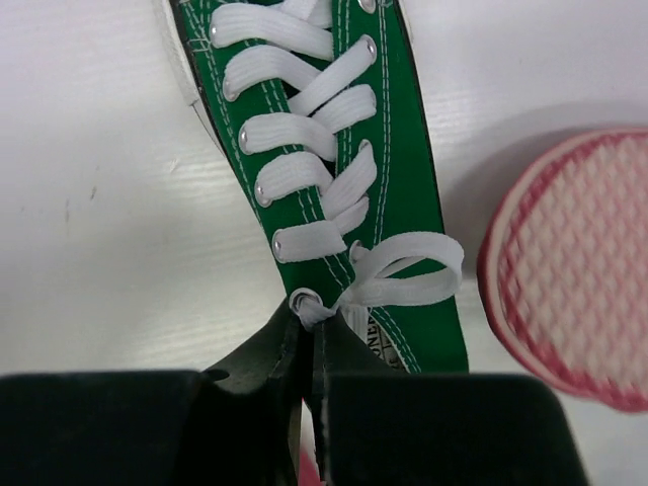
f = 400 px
Checking pixel [257, 200] against pixel [510, 347], the one with less depth is pixel [257, 200].
From the lens, pixel [601, 439] is about 25 centimetres away.
Along the camera's viewing axis, pixel [587, 463] is 25 centimetres out.
When pixel [149, 220] and pixel [239, 401] are compared by distance to the camera, the closer is pixel [239, 401].
Along the camera's viewing axis, pixel [12, 236] is 21 centimetres out.
The real-world distance between pixel [587, 463] and pixel [12, 236] is approximately 36 centimetres.
Measured in 3D, the distance from pixel [149, 220] to pixel [257, 200] is 11 centimetres.
